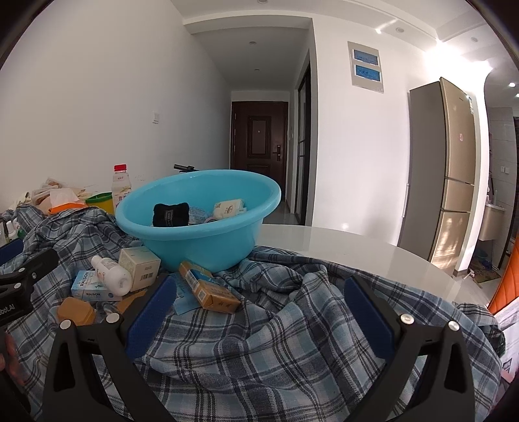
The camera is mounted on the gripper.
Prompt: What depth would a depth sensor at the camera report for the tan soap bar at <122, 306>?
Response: 0.194 metres

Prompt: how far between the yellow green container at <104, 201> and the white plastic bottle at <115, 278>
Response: 0.496 metres

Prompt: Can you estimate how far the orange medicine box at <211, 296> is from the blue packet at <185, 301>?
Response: 0.050 metres

